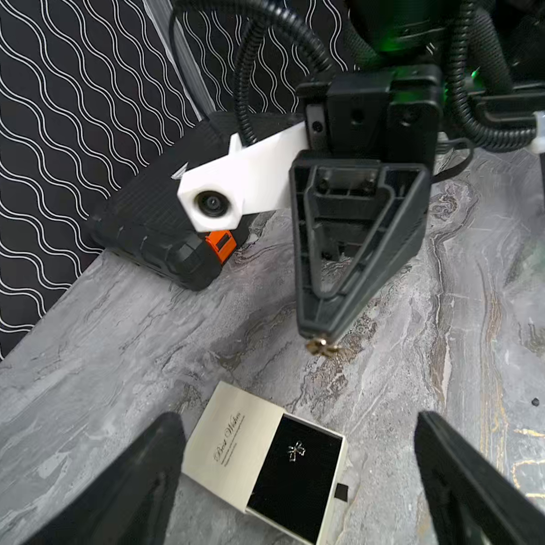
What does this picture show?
A robot gripper hangs over a grey marble-patterned surface with a small open gift box on it, while another robotic arm part and a black-and-orange case sit behind.
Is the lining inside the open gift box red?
No, the lining inside the box is black.
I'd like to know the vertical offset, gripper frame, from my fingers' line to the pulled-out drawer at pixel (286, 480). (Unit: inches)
7.3 down
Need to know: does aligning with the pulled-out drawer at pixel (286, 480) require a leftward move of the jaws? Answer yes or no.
Yes
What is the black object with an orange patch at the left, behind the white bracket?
A rugged-looking black case
